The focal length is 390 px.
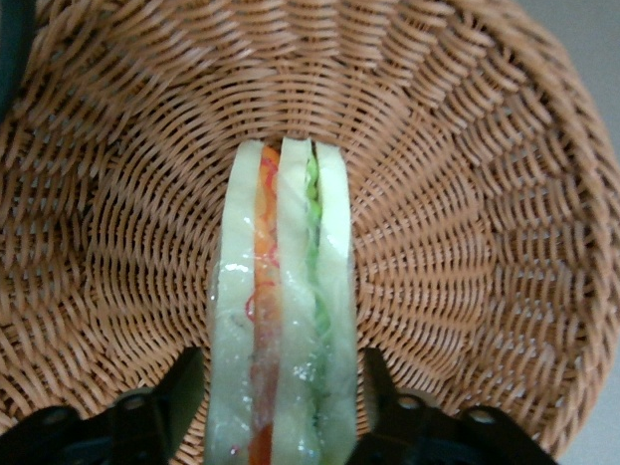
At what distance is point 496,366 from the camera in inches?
7.87

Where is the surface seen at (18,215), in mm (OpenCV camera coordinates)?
(-130, -7, 172)

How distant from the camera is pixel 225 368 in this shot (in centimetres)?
11.9

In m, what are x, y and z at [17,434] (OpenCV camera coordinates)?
(-0.075, 0.051, 0.098)

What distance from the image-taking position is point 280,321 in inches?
5.01

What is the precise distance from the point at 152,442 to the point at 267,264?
0.218ft

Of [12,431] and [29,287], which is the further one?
[29,287]

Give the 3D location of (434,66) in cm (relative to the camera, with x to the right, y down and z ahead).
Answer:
(5.5, -7.3, 17.0)

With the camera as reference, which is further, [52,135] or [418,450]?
[52,135]

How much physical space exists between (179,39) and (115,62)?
0.093ft

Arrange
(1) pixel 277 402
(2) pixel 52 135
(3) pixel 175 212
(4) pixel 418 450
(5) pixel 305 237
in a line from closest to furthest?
1. (4) pixel 418 450
2. (1) pixel 277 402
3. (5) pixel 305 237
4. (2) pixel 52 135
5. (3) pixel 175 212

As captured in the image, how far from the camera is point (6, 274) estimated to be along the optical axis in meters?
0.17

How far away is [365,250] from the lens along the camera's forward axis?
0.20 m

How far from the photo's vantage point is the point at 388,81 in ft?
0.61

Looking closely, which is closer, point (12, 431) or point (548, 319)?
point (12, 431)

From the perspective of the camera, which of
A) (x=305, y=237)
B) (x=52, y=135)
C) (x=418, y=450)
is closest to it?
(x=418, y=450)

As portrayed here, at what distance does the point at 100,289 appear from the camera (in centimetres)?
20.3

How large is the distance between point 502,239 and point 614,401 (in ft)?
0.47

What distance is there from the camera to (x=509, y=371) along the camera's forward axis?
195 millimetres

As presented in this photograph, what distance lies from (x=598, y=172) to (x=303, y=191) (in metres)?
0.12

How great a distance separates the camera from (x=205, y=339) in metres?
0.21

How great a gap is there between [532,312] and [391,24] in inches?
5.92

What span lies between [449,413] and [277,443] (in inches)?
5.36
